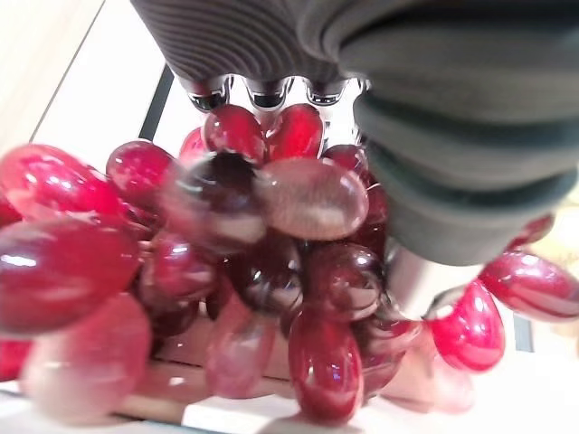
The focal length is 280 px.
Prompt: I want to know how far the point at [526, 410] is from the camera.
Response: 10cm, roughly.

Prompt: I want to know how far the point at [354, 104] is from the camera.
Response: 6cm, roughly.

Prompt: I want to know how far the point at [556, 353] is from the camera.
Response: 12cm, roughly.

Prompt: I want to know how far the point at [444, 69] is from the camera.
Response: 4cm, roughly.

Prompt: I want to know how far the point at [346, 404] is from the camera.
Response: 8cm, roughly.

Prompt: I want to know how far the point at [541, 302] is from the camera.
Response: 11cm, roughly.

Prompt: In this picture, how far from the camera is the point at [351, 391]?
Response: Around 8cm.

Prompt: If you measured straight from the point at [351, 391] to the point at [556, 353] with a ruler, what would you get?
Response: 11cm

